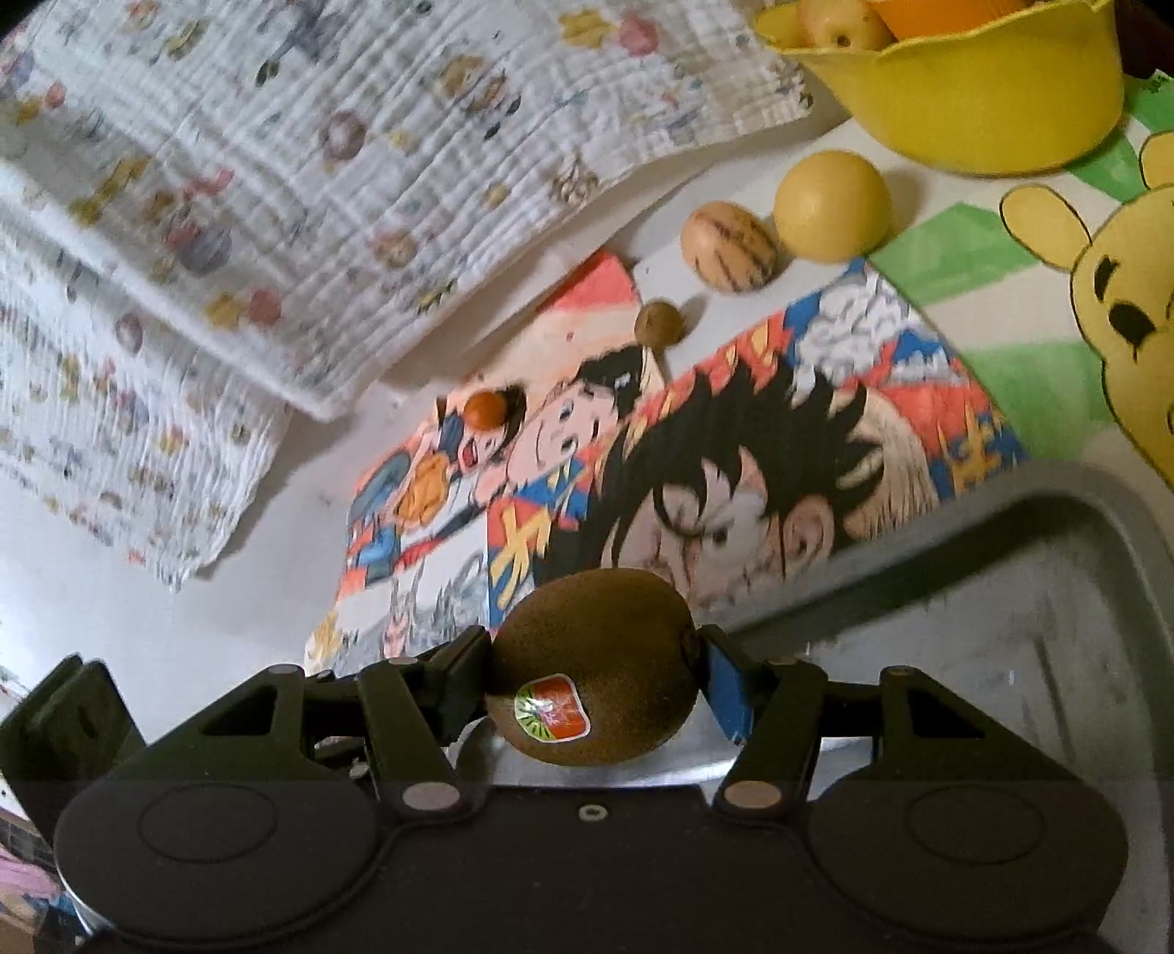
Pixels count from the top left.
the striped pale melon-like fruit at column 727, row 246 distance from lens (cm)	25.1
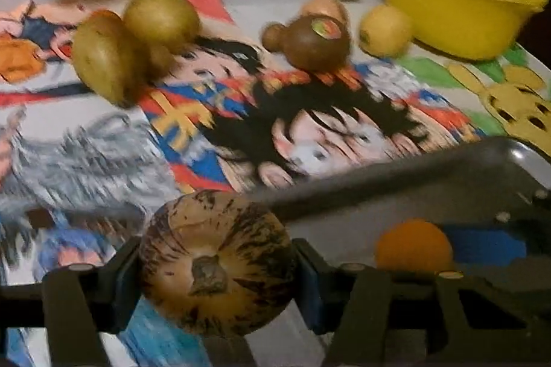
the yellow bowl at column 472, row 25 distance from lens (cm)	41.0
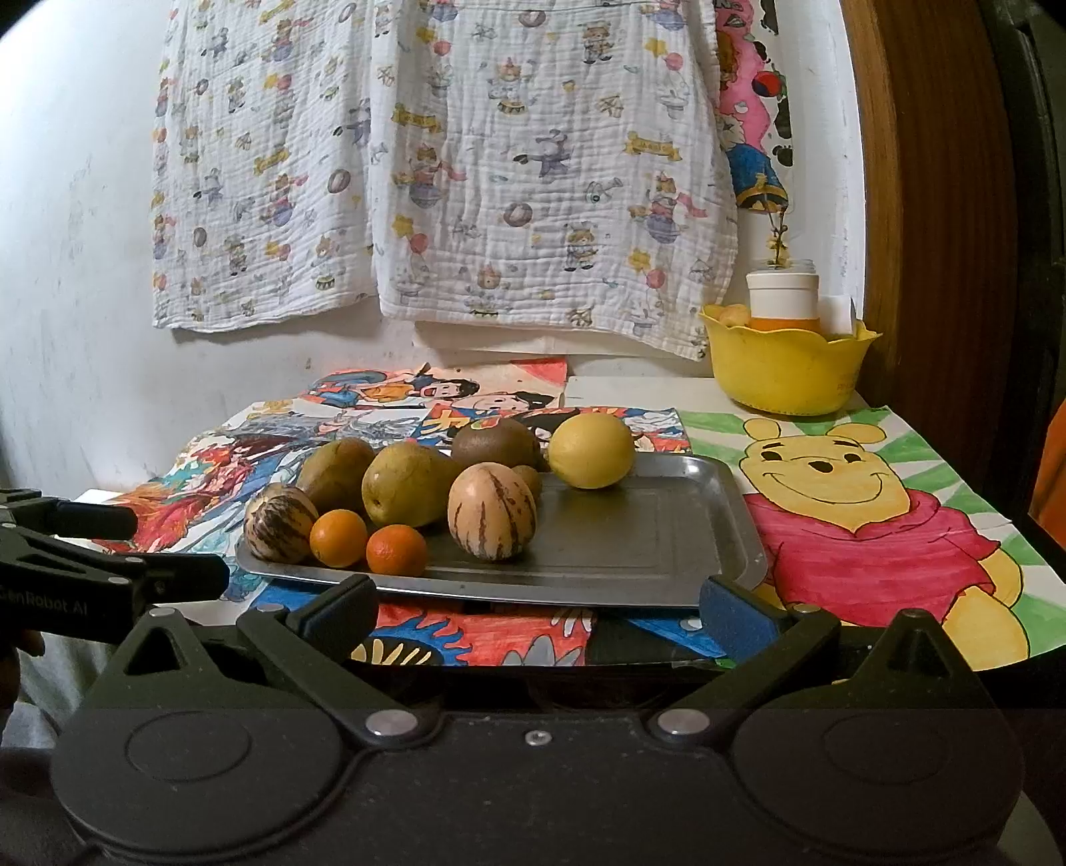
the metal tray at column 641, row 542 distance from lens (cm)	28.1
